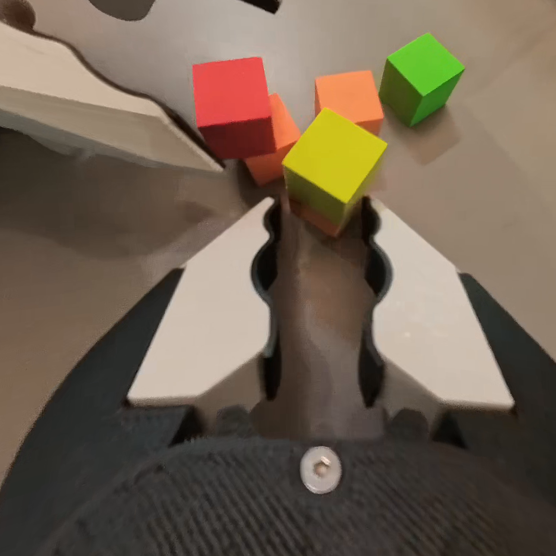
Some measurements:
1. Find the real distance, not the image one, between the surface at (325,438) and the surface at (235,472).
Approximately 0.098 m.
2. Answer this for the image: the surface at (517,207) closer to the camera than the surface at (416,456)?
No.
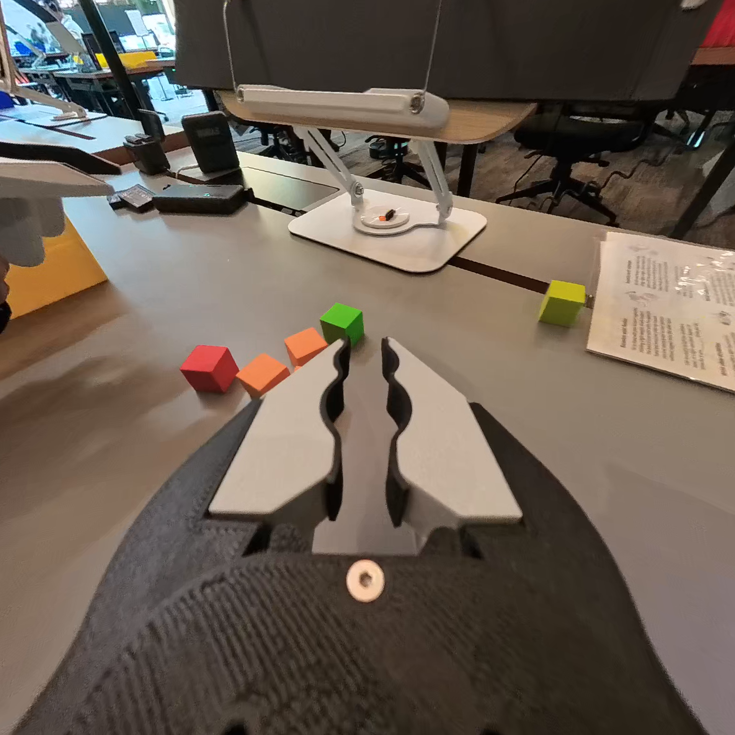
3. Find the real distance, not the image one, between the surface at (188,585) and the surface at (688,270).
Approximately 0.443 m.
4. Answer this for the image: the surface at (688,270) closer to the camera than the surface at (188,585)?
No.
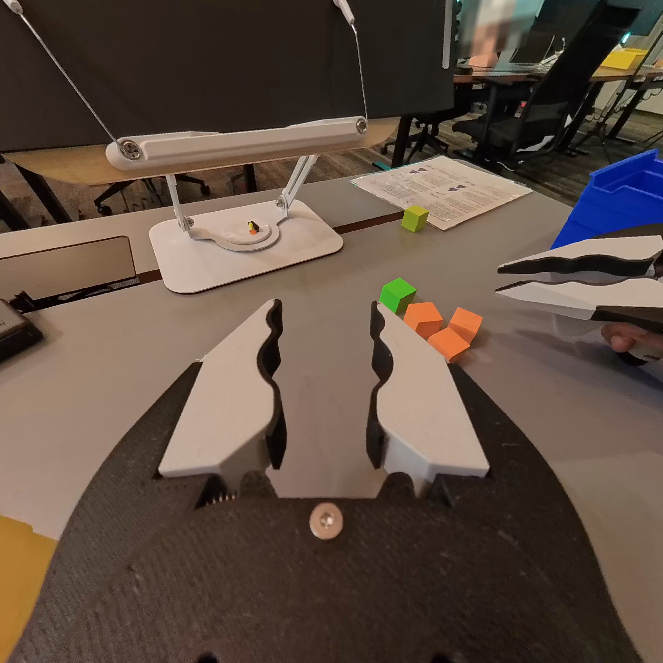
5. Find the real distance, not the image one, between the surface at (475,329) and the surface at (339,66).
Approximately 0.262 m.
